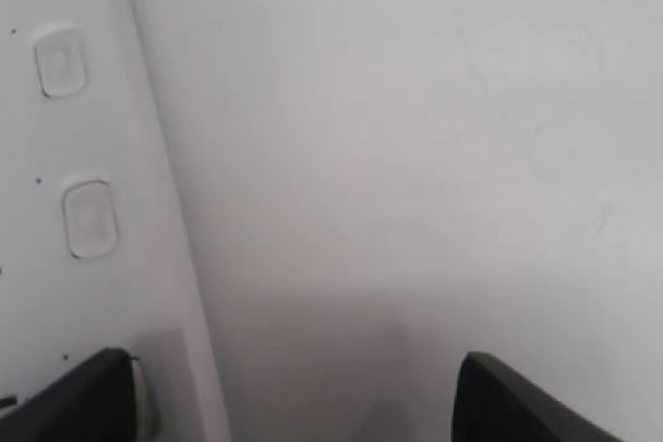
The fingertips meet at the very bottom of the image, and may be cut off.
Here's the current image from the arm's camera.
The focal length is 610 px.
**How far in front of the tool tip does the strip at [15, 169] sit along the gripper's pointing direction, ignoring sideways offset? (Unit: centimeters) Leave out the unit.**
4.1

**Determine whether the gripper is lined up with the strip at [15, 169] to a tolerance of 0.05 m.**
no

